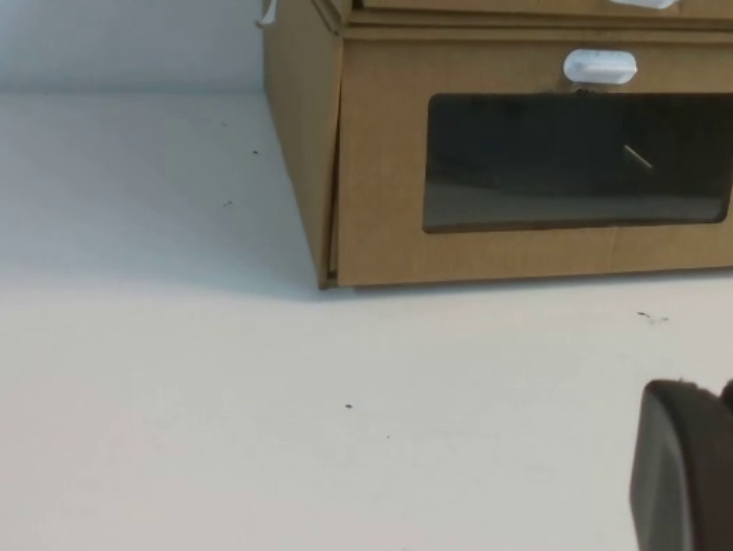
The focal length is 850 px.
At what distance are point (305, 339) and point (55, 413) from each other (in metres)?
0.121

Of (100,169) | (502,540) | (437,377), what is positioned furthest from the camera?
(100,169)

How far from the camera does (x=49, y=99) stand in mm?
706

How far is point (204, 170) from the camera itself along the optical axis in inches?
23.77

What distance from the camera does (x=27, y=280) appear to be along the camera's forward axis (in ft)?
1.530

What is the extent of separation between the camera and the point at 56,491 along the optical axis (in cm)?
33.6

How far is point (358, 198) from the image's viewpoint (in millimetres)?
445

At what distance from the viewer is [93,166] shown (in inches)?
23.51

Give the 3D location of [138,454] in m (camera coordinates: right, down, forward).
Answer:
(-0.093, 0.073, 0.356)

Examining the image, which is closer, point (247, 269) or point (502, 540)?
point (502, 540)

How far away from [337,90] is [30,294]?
0.193 metres

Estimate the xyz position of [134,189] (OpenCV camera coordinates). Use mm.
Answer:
(-154, -57, 570)

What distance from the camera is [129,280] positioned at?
1.549ft

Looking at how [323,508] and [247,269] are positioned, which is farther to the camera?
[247,269]

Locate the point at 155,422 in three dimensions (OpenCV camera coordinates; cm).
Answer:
(-9.1, 6.3, 37.3)

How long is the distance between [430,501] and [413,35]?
0.213 m

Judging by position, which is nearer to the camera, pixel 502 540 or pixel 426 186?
pixel 502 540

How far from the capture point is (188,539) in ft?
1.047

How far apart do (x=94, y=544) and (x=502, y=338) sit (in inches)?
8.74

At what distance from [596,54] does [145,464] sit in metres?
0.288

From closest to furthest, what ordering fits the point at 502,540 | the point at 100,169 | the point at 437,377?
the point at 502,540
the point at 437,377
the point at 100,169

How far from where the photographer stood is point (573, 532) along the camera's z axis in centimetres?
33.2

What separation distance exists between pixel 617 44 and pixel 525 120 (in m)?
0.058
